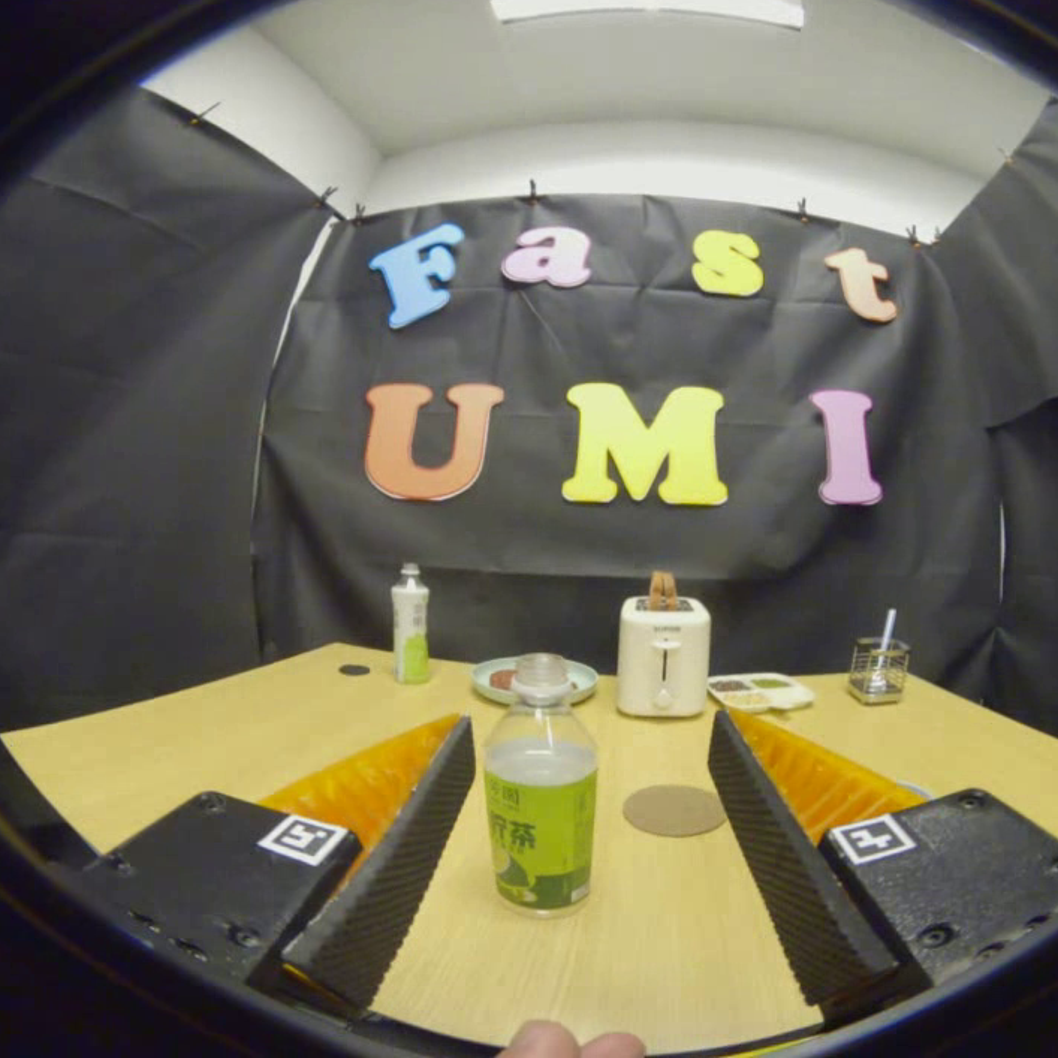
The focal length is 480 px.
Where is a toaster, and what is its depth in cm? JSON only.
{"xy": [662, 633], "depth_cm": 62.1}
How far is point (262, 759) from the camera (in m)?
0.355
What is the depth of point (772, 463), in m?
0.987
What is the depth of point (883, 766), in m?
0.397
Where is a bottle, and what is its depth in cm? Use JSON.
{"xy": [542, 756], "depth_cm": 20.7}
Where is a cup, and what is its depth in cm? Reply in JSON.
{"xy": [880, 659], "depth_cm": 64.2}
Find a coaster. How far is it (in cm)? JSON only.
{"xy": [668, 808], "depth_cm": 36.5}
